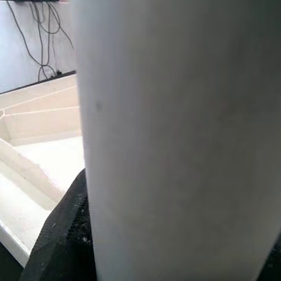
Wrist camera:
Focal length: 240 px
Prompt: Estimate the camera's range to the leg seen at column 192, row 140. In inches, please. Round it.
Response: approximately 2in

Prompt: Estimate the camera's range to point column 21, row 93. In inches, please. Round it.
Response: approximately 11in

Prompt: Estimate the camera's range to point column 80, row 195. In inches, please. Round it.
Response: approximately 3in

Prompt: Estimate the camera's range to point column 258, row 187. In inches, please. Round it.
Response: approximately 2in

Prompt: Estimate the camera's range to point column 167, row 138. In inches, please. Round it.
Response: approximately 2in

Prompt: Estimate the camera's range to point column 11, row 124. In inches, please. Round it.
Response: approximately 9in

